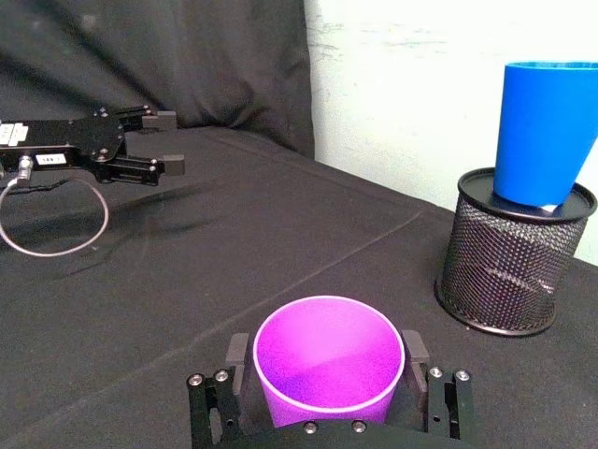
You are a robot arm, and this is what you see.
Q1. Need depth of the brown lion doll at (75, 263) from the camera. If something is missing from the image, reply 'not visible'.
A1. not visible

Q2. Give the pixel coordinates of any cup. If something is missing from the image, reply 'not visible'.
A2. (330, 359)

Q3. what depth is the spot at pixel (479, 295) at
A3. 10.3 in

